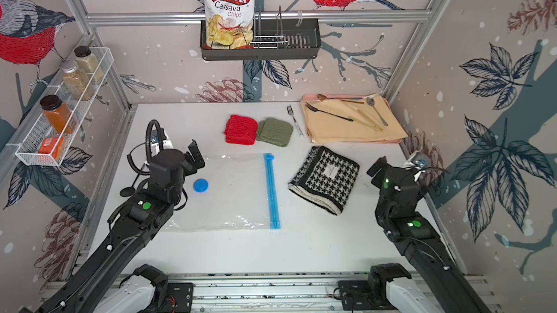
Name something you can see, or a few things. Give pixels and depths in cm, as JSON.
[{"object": "olive green knitted scarf", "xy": [278, 132], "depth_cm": 107.8}, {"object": "red knitted scarf", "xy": [241, 130], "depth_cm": 108.6}, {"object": "black white houndstooth scarf", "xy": [323, 180], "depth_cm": 94.4}, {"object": "gold spoon", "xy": [321, 97], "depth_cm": 124.7}, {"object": "black fork", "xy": [313, 108], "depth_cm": 120.3}, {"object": "beige cloth napkin", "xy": [367, 118], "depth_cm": 116.9}]
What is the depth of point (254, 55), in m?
0.934
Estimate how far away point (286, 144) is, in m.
1.062
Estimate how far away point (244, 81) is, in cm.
121.3
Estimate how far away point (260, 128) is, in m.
1.115
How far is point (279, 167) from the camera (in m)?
1.015
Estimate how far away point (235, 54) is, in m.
0.924
